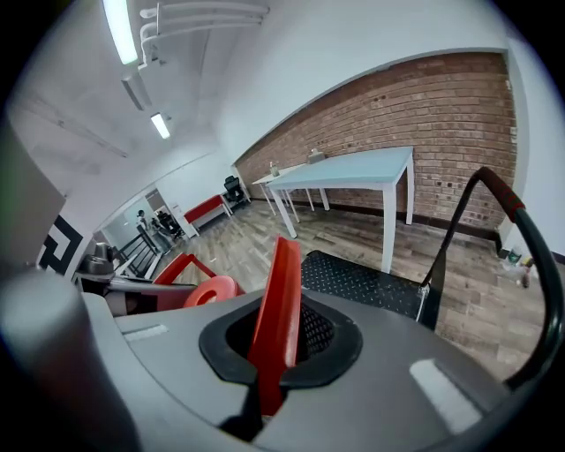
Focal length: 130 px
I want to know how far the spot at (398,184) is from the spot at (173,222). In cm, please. 603.9 centimeters
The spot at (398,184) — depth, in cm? 100.0 centimeters
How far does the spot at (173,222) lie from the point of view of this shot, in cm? 409.4 centimeters
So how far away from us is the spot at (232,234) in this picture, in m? 2.533 meters
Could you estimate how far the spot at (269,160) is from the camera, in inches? 96.8 inches
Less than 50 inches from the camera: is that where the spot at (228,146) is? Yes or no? no
